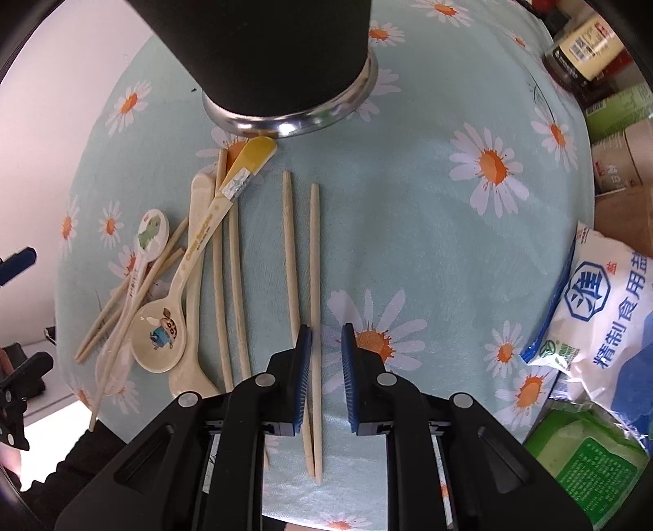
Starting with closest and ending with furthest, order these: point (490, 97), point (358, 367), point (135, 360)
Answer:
point (358, 367) < point (490, 97) < point (135, 360)

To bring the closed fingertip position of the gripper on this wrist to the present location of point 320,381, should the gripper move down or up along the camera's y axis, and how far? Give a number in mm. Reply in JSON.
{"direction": "down", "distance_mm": 25}

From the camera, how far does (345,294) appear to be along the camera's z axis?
12.9 cm

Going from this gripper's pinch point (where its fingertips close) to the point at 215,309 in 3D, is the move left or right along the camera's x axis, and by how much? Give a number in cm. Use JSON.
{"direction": "left", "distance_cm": 6.4}

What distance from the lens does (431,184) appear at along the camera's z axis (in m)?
0.124

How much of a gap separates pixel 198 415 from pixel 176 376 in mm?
88

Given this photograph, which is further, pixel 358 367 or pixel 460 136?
pixel 460 136

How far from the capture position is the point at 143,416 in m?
0.144

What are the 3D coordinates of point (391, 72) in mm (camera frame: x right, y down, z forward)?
(44, -131, 122)

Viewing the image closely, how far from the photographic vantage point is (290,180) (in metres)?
0.129

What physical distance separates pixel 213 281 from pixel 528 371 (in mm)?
219

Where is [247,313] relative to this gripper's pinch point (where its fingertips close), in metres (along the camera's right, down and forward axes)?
(-0.043, -0.013, 0.004)

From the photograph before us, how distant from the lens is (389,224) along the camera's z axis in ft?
0.415

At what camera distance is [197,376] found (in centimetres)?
12.5

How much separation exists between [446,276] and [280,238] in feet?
0.302

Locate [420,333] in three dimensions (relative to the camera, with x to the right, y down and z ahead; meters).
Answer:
(0.053, 0.034, 0.127)

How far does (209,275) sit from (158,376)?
9.1 centimetres

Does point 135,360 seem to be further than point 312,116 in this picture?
Yes

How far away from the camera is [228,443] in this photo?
0.165ft

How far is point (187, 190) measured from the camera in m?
0.134

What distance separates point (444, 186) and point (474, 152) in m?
0.035

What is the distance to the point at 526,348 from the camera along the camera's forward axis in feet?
0.400

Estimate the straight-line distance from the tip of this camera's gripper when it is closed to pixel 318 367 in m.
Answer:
0.017

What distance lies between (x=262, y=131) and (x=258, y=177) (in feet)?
0.094

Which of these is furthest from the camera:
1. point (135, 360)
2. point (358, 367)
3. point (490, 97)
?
point (135, 360)

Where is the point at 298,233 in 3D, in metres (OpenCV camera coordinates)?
(-0.013, -0.020, 0.130)
